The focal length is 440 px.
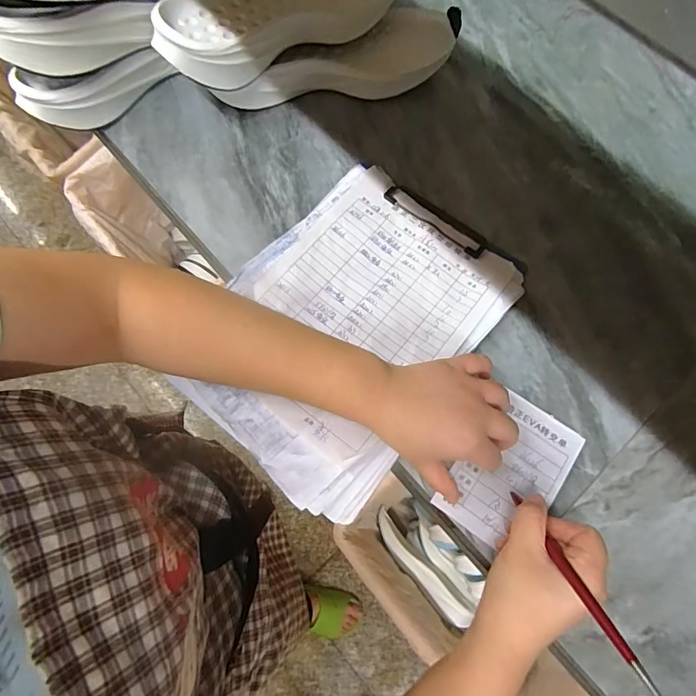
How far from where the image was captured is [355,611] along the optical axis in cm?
115.8

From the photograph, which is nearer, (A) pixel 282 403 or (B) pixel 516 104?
(A) pixel 282 403

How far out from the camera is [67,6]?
385 millimetres

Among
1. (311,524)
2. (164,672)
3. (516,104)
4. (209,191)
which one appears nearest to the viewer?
(164,672)

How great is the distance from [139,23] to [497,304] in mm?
458

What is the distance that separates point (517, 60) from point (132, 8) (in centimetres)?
44.5

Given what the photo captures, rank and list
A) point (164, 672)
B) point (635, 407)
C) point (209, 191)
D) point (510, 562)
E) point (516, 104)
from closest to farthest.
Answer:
point (164, 672) → point (510, 562) → point (635, 407) → point (209, 191) → point (516, 104)

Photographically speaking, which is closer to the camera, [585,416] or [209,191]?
[585,416]

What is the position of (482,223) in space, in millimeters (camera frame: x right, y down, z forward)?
(148, -138, 489)

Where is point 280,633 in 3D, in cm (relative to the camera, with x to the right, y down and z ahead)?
(-9.1, 38.2, 58.3)

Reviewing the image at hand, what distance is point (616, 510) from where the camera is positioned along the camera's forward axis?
385 mm

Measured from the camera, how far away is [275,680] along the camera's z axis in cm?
112.5

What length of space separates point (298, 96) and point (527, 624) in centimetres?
55.6

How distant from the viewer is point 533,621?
30.1 centimetres

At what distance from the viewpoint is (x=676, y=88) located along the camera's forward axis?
0.555 metres

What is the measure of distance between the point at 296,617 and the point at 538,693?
1.488ft

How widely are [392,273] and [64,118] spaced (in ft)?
1.254

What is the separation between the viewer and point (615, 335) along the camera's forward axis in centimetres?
44.5

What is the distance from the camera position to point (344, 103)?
52.1 cm

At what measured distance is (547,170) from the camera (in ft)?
1.632

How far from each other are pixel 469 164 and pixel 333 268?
8.24 inches

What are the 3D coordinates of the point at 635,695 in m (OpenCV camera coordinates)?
(0.218, 0.264, 0.339)

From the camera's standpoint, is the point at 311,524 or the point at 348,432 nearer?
the point at 348,432
